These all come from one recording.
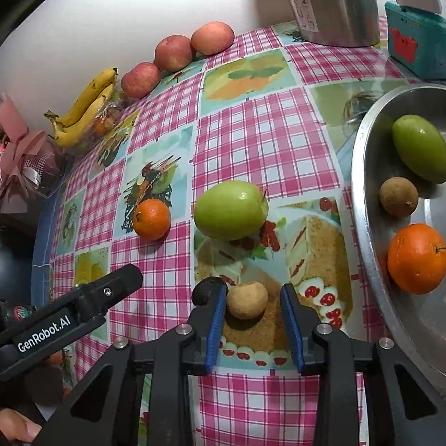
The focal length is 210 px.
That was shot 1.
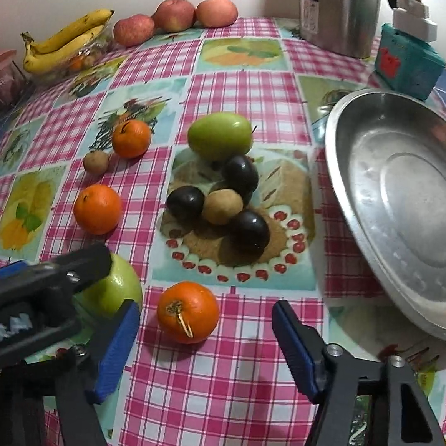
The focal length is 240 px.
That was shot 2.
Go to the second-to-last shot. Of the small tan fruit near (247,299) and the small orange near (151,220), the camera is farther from the small orange.
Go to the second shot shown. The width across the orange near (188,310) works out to 3.6 centimeters.
